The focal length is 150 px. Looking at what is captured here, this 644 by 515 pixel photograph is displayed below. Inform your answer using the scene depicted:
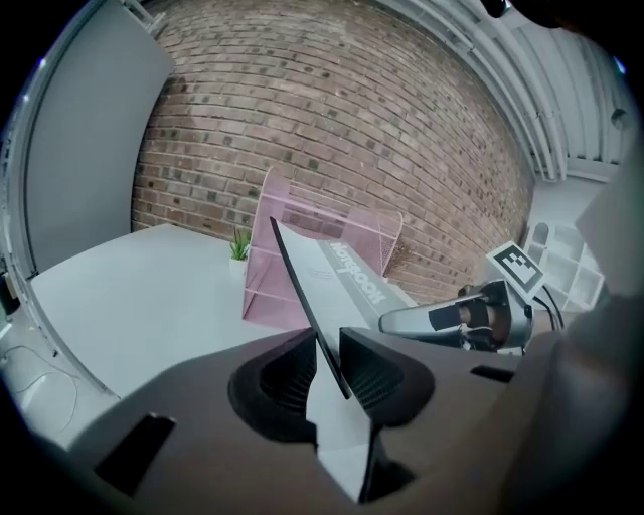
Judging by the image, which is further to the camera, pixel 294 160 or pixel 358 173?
pixel 358 173

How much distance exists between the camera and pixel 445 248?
80.0 centimetres

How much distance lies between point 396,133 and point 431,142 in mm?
215

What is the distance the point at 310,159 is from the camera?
53.1 centimetres

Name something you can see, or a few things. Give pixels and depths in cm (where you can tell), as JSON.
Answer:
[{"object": "notebook", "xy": [347, 277]}, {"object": "organizer", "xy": [265, 281], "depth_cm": 25.5}]

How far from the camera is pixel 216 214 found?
53.7 centimetres

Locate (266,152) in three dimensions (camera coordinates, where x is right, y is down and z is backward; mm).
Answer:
(-221, -391, -493)

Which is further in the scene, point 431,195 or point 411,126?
point 431,195

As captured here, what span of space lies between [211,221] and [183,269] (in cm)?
29.8

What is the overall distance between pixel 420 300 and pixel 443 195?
67.5 cm

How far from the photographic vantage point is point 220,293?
1.015 feet

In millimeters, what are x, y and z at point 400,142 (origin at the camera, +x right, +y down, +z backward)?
(346, -510, -551)

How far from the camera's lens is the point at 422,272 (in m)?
0.823

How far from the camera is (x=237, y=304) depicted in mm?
302

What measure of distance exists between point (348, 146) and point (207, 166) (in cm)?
57.1

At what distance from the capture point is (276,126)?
0.463 m

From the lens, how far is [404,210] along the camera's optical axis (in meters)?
0.668

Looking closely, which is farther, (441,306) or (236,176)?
(236,176)
